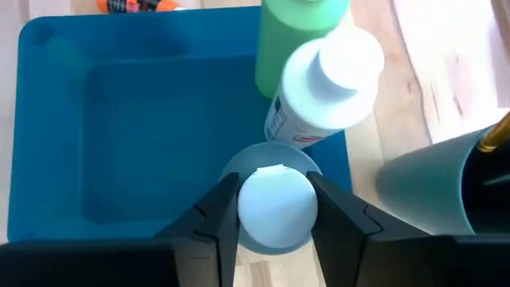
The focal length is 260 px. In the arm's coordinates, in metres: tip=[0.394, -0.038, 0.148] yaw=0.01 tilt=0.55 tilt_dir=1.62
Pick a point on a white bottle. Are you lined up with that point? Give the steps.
White bottle: pixel (327, 88)
Where the gripper would land: (279, 185)
Gap right in the picture ≈ 0.021 m
Gap up in the picture ≈ 0.043 m
Picture right, in the arm's axes = (cos(yaw), sin(yaw)) = (cos(0.01), sin(0.01)) = (1.000, 0.010)
Picture up, in the arm's axes = (-sin(yaw), cos(yaw)) = (-0.010, 1.000)
Move = gap right × picture right + gap up × picture up = 0.021 × (1.000, 0.010) + 0.043 × (-0.010, 1.000) = (0.021, 0.043) m
Target = tip + move = (0.394, -0.038) + (0.021, 0.043) = (0.415, 0.005) m
Length of the move = √(0.021² + 0.043²) = 0.048 m
Lined up (within 0.02 m)? 0.048 ≥ 0.02, so no
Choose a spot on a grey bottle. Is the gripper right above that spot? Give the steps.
Grey bottle: pixel (276, 209)
Where the gripper would land: (279, 185)
Gap right in the picture ≈ -0.002 m
Gap up in the picture ≈ -0.008 m
Picture right, in the arm's axes = (cos(yaw), sin(yaw)) = (cos(0.01), sin(0.01)) = (1.000, 0.010)
Picture up, in the arm's axes = (-sin(yaw), cos(yaw)) = (-0.010, 1.000)
Move = gap right × picture right + gap up × picture up = -0.002 × (1.000, 0.010) + (-0.008) × (-0.010, 1.000) = (-0.002, -0.008) m
Target = tip + move = (0.394, -0.038) + (-0.002, -0.008) = (0.392, -0.046) m
Length of the move = √((-0.002)² + (-0.008)²) = 0.008 m
Lined up (within 0.02 m)? 0.008 < 0.02, so yes
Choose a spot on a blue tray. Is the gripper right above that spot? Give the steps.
Blue tray: pixel (120, 143)
Where the gripper would land: (279, 185)
Gap right in the picture ≈ -0.150 m
Gap up in the picture ≈ 0.043 m
Picture right, in the arm's axes = (cos(yaw), sin(yaw)) = (cos(0.01), sin(0.01)) = (1.000, 0.010)
Picture up, in the arm's axes = (-sin(yaw), cos(yaw)) = (-0.010, 1.000)
Move = gap right × picture right + gap up × picture up = -0.150 × (1.000, 0.010) + 0.043 × (-0.010, 1.000) = (-0.150, 0.041) m
Target = tip + move = (0.394, -0.038) + (-0.150, 0.041) = (0.244, 0.003) m
Length of the move = √((-0.150)² + 0.041²) = 0.156 m
Lined up (within 0.02 m)? 0.156 ≥ 0.02, so no
